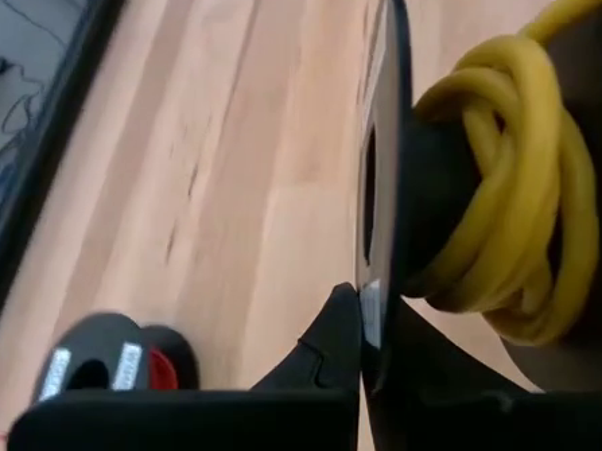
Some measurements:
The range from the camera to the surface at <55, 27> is 212 centimeters.
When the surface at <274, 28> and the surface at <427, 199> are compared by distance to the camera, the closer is the surface at <427, 199>.
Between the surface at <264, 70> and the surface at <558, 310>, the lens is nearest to the surface at <558, 310>.
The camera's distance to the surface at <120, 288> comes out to 25 centimeters.
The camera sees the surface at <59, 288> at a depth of 27 centimeters.
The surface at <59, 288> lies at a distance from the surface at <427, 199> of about 26 centimeters.
